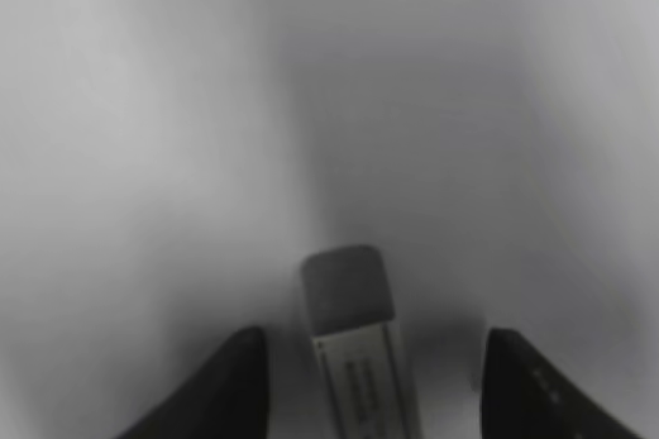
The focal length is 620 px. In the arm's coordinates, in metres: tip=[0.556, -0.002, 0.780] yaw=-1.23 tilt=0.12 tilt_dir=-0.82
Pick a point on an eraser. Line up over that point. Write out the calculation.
Eraser: at (366, 395)
Going straight down, the gripper lands at: (373, 391)
Offset right in the picture ≈ -0.002 m
Offset up in the picture ≈ 0.001 m
Picture right, in the arm's axes = (cos(yaw), sin(yaw)) = (cos(-1.23), sin(-1.23)) = (0.334, -0.942)
Picture up, in the arm's axes = (-sin(yaw), cos(yaw)) = (0.942, 0.334)
Move = offset right × picture right + offset up × picture up = -0.002 × (0.334, -0.942) + 0.001 × (0.942, 0.334) = (0.000, 0.002) m
Goal = tip + move = (0.556, -0.002) + (0.000, 0.002) = (0.556, 0.000) m
Distance to move = √(0.000² + 0.002²) = 0.002 m
Lined up before moving (within 0.02 m)? 0.002 < 0.02, so yes
